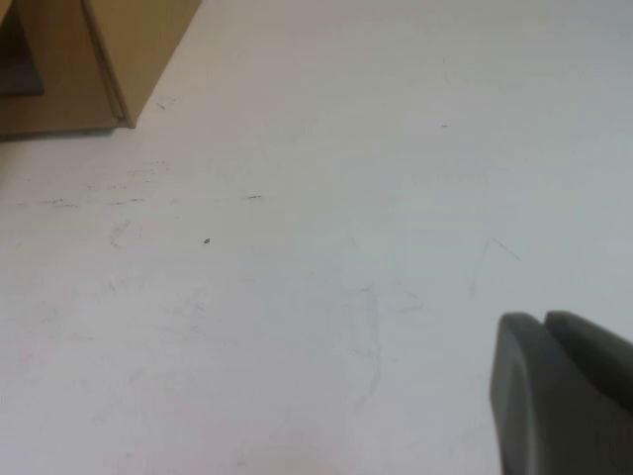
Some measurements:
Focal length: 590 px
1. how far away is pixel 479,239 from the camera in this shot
Looks like 0.340 m.
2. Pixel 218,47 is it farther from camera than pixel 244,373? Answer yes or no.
Yes.
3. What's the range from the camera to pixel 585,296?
0.301 m.
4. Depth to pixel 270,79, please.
The camera is 0.522 m from pixel 270,79.
